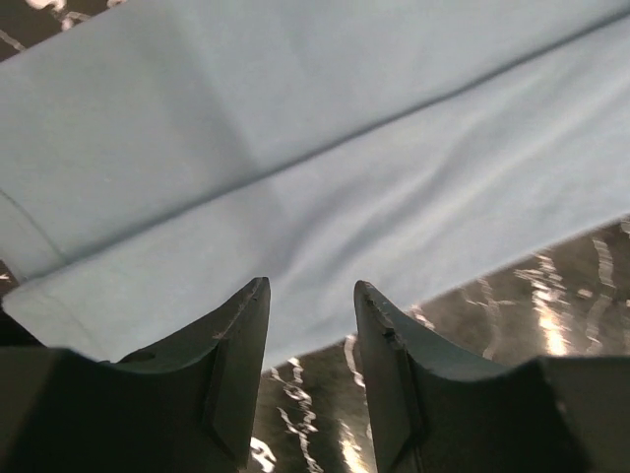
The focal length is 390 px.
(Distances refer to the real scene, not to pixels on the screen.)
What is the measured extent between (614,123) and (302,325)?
9.41 inches

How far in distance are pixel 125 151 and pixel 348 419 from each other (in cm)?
23.7

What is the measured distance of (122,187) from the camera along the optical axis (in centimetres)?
21.4

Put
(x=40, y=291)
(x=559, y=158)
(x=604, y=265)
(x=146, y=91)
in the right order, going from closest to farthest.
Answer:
(x=146, y=91)
(x=40, y=291)
(x=559, y=158)
(x=604, y=265)

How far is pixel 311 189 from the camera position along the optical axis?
23.0cm

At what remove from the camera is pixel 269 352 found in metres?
0.26

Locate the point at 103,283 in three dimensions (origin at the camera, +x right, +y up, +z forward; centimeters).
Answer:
(-12.6, -2.6, 22.6)

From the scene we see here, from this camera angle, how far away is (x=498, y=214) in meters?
0.25

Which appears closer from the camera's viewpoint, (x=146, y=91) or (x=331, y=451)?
(x=146, y=91)

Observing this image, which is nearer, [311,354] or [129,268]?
[129,268]

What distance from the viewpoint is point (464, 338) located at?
28.2cm

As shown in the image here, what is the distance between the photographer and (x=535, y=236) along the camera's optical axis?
0.849 ft

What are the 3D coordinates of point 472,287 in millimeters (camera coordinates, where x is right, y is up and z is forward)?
(110, -33, 270)

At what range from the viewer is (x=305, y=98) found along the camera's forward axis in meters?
0.21

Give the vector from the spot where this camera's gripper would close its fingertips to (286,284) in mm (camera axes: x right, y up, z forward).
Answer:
(-17, -9, 97)

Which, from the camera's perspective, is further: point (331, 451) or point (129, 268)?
point (331, 451)

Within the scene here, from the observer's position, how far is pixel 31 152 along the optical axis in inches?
7.93

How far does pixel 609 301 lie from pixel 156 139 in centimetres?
34.1

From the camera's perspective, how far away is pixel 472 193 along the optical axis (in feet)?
0.80

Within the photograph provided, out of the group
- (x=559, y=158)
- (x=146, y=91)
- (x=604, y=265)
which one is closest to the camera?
(x=146, y=91)

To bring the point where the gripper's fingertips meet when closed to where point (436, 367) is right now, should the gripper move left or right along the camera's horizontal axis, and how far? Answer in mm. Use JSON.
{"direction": "right", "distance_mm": 23}

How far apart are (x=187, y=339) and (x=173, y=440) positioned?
1.09 inches

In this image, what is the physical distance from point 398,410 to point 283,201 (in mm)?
164

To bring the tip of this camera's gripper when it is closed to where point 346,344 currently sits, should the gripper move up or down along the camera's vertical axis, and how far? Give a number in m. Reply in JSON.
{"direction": "down", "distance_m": 0.053}

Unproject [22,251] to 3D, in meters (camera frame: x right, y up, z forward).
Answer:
(-0.167, -0.007, 0.215)

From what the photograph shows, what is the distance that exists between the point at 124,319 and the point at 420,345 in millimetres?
207

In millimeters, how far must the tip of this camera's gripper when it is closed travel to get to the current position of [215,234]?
102
